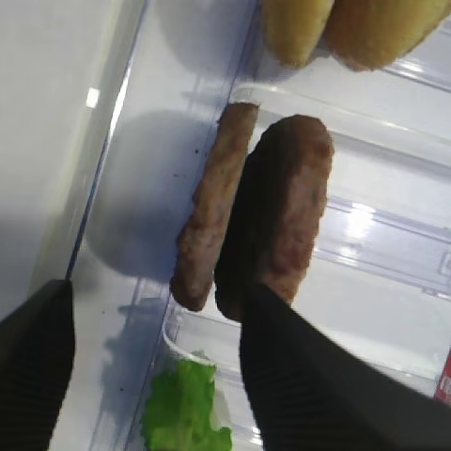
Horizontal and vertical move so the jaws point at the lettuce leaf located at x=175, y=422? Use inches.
0.2 right / 4.3 down
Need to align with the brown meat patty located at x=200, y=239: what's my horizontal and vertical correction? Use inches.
0.5 right / 0.0 up
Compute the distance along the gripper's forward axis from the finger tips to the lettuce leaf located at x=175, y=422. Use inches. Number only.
2.6
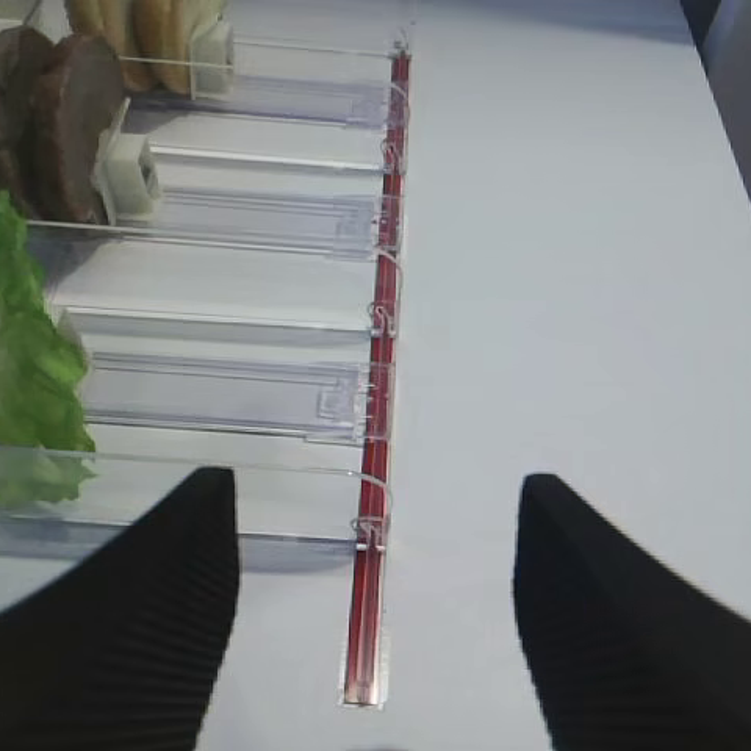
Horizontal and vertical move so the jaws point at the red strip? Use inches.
0.2 left / 4.7 down
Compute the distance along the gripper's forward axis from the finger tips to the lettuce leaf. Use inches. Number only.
5.0
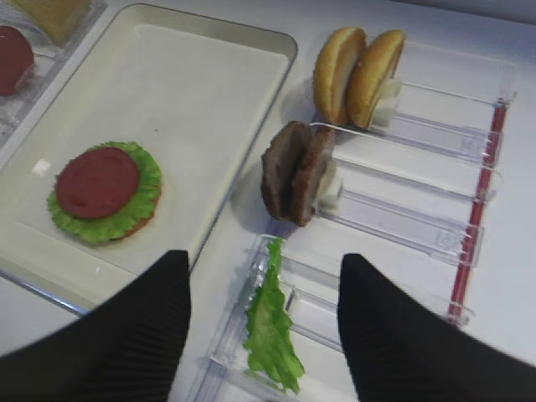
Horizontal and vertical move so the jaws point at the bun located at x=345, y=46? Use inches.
2.7 right / 2.0 up
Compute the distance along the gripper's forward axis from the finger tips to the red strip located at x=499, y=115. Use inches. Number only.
12.4
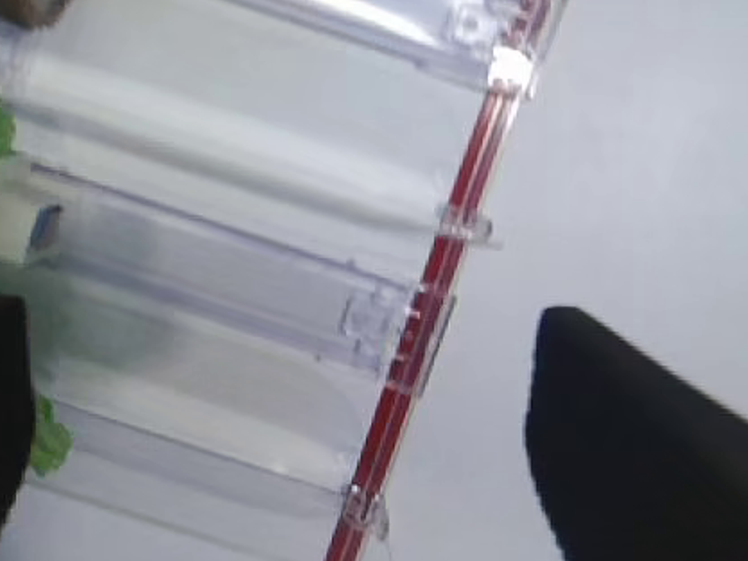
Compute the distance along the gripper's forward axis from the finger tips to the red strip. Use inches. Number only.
7.2
